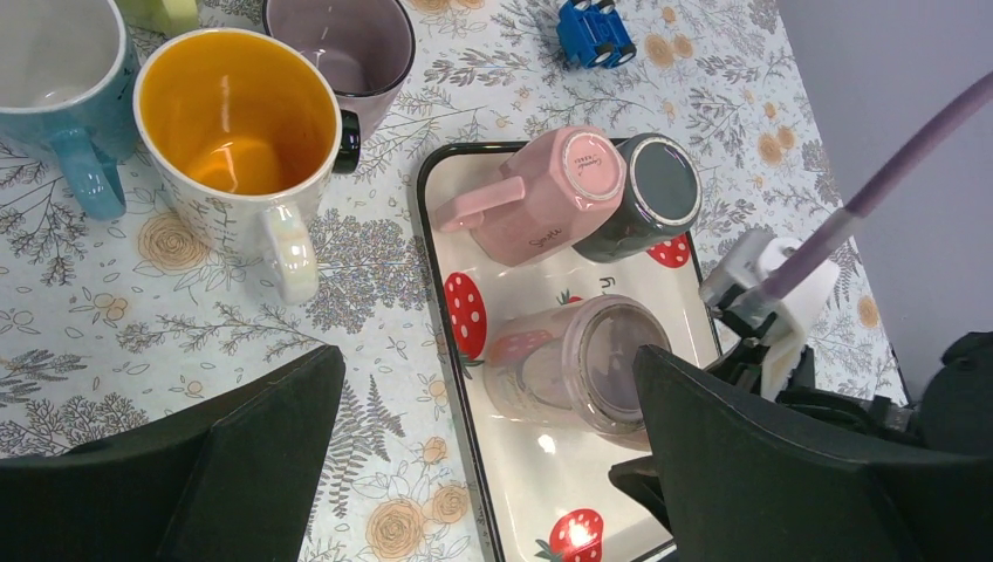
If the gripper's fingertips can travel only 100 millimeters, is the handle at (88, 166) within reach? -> nope
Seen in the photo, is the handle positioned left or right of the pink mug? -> left
